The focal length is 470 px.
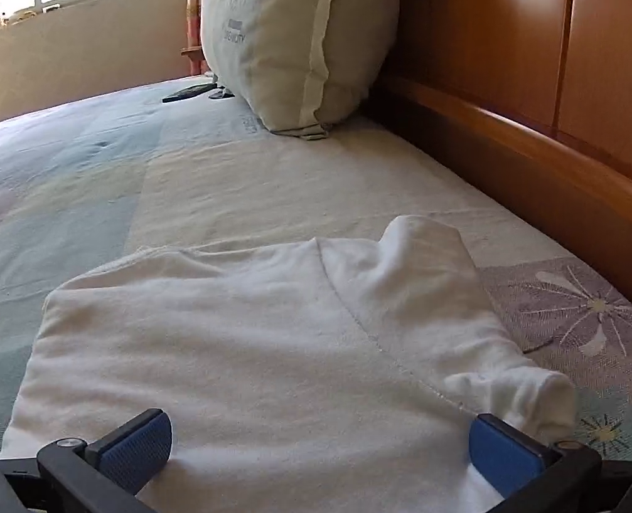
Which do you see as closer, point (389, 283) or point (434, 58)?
point (389, 283)

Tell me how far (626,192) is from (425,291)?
0.16m

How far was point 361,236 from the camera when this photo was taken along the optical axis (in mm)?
336

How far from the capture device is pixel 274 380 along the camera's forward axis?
0.554ft

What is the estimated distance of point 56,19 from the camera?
1985 millimetres

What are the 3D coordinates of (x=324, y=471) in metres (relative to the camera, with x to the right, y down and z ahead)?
(0.003, 0.066, 0.134)

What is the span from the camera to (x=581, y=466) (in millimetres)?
74

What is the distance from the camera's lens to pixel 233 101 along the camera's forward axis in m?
0.85

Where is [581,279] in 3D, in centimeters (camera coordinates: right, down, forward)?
(17.7, 1.1, 27.7)

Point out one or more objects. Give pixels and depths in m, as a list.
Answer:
- loose sleeve (514,397): 0.123 m
- pillow (293,15): 0.532 m
- white shirt (237,353): 0.184 m

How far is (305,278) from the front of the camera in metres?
0.23

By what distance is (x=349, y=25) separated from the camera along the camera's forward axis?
521 mm

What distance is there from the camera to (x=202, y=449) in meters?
0.14

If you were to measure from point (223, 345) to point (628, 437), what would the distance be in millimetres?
185

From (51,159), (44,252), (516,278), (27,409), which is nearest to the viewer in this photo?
(27,409)

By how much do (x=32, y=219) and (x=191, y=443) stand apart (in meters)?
0.40

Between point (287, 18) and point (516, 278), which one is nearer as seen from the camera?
point (516, 278)

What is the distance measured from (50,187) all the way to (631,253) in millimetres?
594
